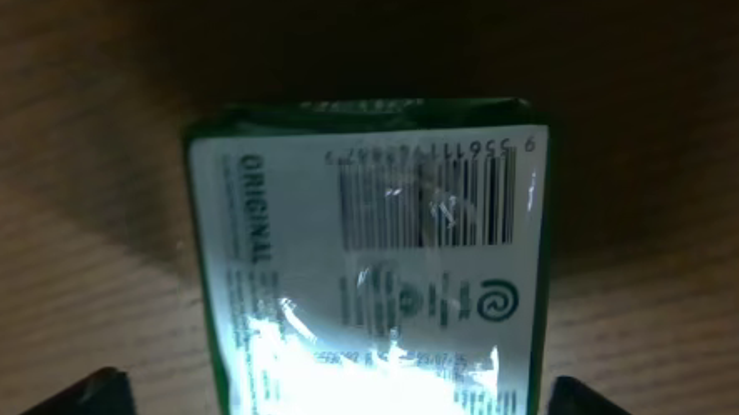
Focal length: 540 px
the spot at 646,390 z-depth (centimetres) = 12
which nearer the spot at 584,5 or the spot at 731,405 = spot at 584,5
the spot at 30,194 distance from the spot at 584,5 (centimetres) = 11
